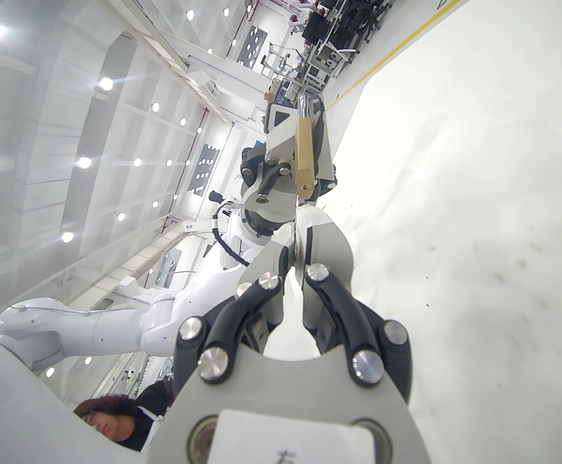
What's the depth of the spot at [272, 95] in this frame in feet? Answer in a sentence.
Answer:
Measured from the camera, the spot at [272, 95] is 18 ft away.
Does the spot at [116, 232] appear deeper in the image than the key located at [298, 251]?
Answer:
Yes.
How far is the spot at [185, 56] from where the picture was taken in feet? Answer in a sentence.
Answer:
The spot at [185, 56] has a depth from the camera of 16 ft.
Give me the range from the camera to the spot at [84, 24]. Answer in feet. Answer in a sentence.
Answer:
The camera is separated from the spot at [84, 24] by 9 ft.
